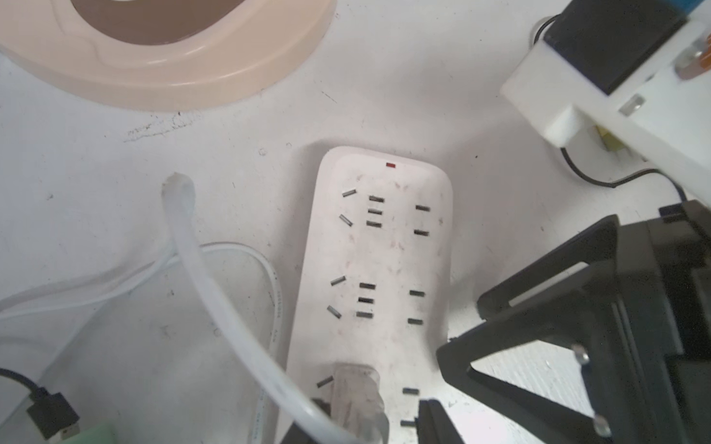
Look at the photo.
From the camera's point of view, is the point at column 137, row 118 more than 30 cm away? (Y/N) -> N
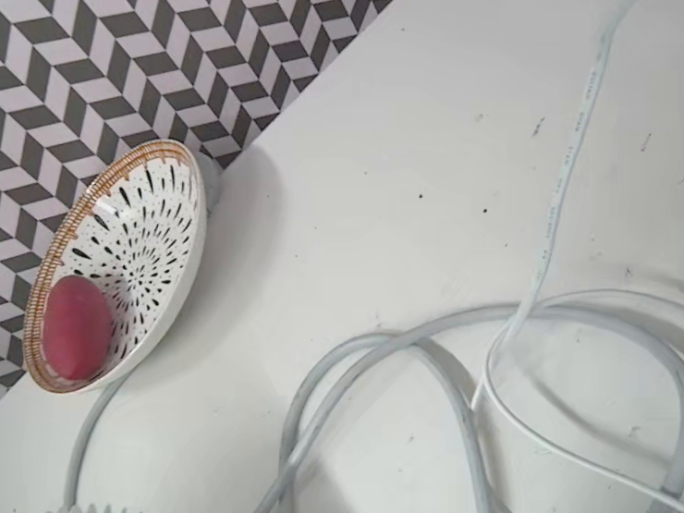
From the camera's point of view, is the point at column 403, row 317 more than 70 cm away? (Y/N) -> N
